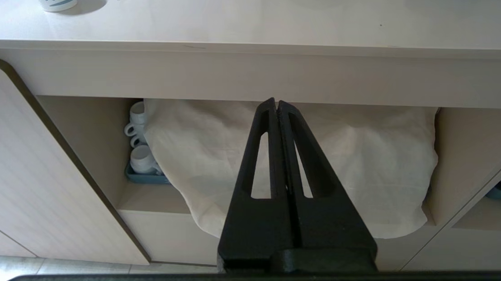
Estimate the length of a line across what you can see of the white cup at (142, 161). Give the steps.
True size ≈ 7.6 cm
Endpoints: (135, 148), (149, 173)
Apparent size = √((149 - 135)² + (173 - 148)²) = 29 px
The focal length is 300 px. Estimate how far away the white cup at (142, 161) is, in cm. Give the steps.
Depth = focal length · true size / apparent size = 300 · 7.6 / 29 = 78.6 cm
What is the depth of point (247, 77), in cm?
42.1
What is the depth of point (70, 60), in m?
0.422
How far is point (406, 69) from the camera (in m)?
0.391
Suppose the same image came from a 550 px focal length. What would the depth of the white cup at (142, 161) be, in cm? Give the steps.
Depth = focal length · true size / apparent size = 550 · 7.6 / 29 = 144.1 cm
